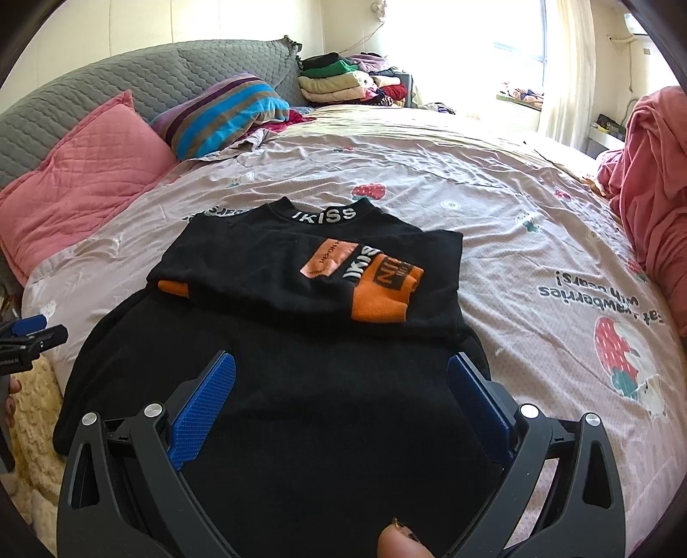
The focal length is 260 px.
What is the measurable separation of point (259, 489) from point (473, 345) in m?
0.196

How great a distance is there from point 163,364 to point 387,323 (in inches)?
8.25

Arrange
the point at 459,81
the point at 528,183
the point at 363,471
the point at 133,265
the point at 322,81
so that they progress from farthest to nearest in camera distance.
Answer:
1. the point at 459,81
2. the point at 322,81
3. the point at 528,183
4. the point at 133,265
5. the point at 363,471

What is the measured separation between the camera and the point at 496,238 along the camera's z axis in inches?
13.14

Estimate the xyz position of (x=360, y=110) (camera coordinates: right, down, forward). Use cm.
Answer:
(10.8, -99.2, 129.1)

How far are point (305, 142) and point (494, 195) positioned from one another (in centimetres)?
53.9

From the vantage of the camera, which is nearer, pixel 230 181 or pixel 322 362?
pixel 322 362

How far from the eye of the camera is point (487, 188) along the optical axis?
17.80 inches

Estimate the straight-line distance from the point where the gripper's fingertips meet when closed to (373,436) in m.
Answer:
0.072

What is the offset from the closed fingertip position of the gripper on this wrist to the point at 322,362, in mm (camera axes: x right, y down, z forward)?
(-16, 27, 72)

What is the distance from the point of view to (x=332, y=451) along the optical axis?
5.74 inches

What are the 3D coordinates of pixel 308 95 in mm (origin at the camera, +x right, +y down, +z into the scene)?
(-240, -1379, 1585)

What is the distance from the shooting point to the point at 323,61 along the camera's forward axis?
1424 mm

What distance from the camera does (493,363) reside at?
0.188 meters

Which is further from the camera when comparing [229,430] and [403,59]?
[403,59]

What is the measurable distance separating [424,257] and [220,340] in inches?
9.09

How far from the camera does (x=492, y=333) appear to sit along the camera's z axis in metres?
0.215

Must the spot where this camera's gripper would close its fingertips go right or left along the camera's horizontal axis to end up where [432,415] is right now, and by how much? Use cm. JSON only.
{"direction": "right", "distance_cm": 6.2}

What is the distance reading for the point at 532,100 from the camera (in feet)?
5.318

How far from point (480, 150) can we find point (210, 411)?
2.588 feet

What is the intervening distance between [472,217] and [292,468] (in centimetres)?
41.1

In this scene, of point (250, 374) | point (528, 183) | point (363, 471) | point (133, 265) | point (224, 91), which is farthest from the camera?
point (224, 91)

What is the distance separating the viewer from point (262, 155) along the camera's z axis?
640 millimetres

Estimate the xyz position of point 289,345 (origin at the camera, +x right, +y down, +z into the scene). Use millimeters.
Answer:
(-44, 54, 216)

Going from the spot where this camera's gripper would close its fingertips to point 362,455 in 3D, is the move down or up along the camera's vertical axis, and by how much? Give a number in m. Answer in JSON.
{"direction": "down", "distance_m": 0.075}

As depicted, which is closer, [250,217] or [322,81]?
[250,217]

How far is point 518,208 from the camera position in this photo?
0.393 m
